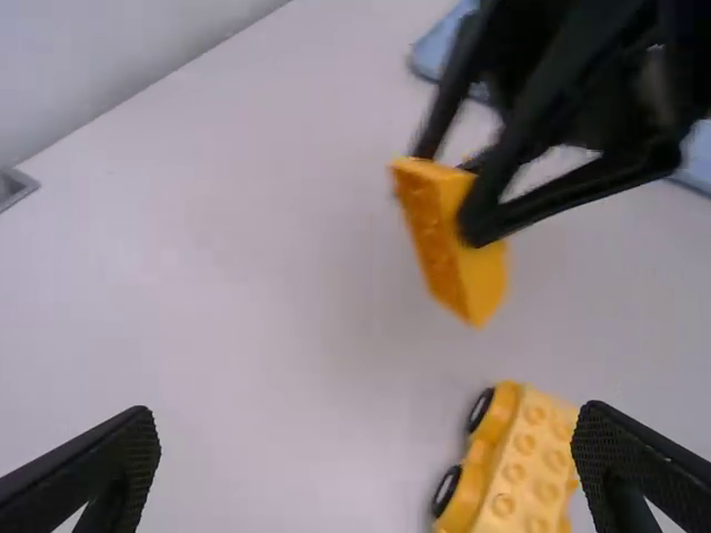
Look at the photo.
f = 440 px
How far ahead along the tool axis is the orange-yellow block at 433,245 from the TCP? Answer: Roughly 6.4 centimetres ahead of the tips.
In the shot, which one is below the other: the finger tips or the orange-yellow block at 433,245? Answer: In the shot, the finger tips are below the orange-yellow block at 433,245.
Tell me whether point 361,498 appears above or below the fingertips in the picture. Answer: In the picture, point 361,498 is below the fingertips.
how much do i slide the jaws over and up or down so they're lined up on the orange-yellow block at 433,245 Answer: Needs 2.2 centimetres to the right and 1.6 centimetres up to point at the orange-yellow block at 433,245.
